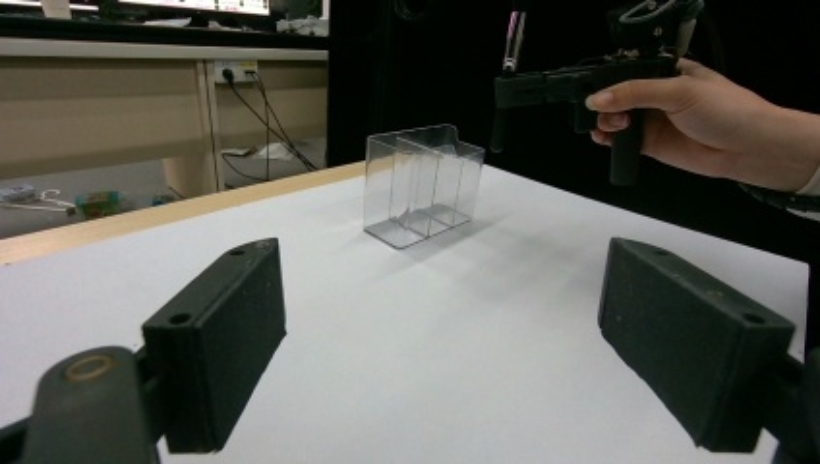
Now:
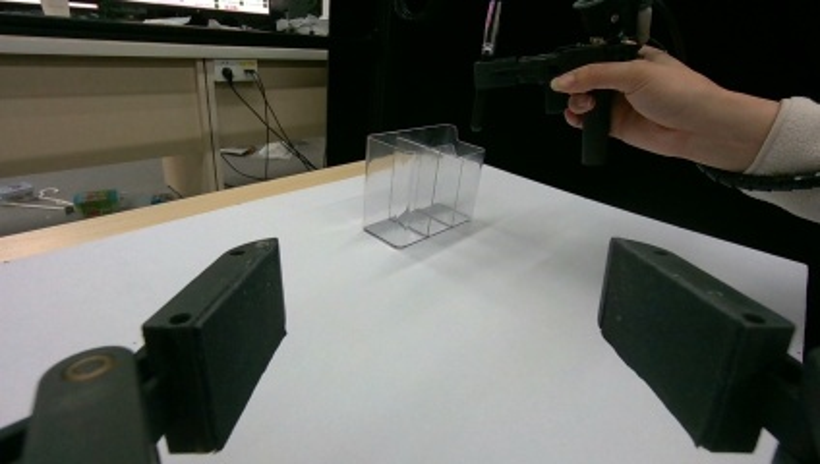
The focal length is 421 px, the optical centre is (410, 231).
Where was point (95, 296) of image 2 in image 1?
[96, 298]
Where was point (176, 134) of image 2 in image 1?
[177, 135]
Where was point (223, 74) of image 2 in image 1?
[223, 75]
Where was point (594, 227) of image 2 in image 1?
[596, 227]
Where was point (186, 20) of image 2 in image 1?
[186, 21]
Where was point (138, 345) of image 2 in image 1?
[138, 345]
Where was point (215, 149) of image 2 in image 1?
[216, 150]
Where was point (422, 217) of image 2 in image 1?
[422, 217]
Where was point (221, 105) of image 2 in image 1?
[221, 106]
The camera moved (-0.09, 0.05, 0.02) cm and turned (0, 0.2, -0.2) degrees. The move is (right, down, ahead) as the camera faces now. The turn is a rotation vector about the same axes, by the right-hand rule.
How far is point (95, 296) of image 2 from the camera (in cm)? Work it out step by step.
Match in image 1: (96, 298)
Lens distortion: small
With the camera's turn undone = (96, 298) rotated by (0, -0.2, 0.2) degrees = (93, 297)
Shift in x = 93 - 95 = -2 px, too small to triangulate
Depth by eye ≈ 31.3 cm
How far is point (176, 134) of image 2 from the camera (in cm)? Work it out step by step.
Match in image 1: (177, 135)
Lens distortion: small
With the camera's turn undone = (177, 135) rotated by (0, -0.2, 0.2) degrees = (175, 134)
Shift in x = 175 - 176 = -1 px, too small to triangulate
Depth by eye ≈ 154.3 cm
